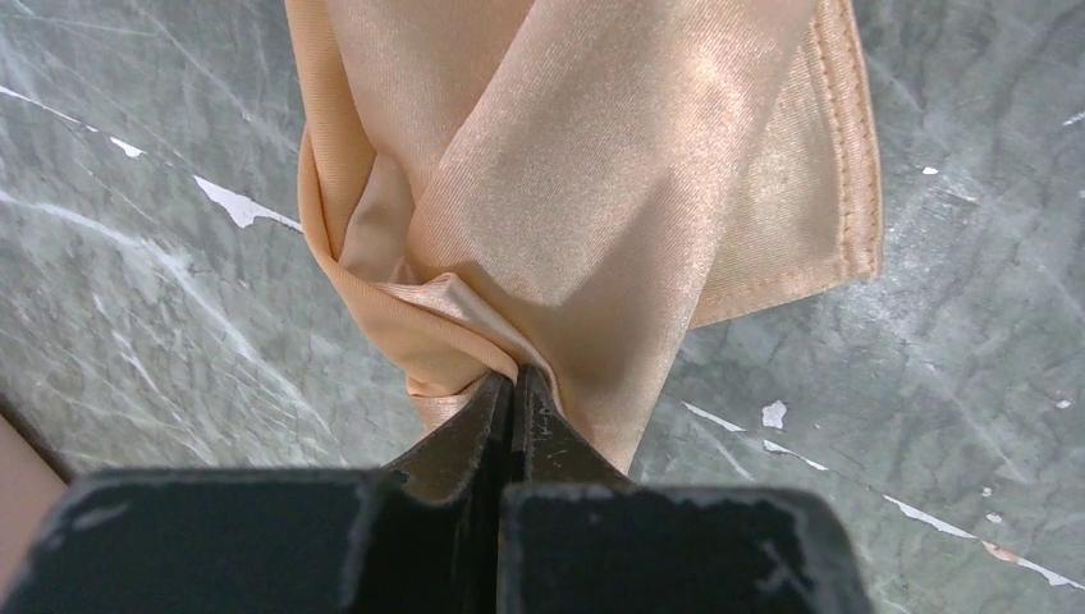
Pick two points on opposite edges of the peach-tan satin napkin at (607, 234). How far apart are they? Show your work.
Actual size ~ 13.7 cm
Edges: (305, 234), (880, 234)
Apparent size = 880 - 305 = 575 px
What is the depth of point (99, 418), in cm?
23.3
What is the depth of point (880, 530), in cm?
15.1
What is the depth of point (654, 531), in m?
0.03
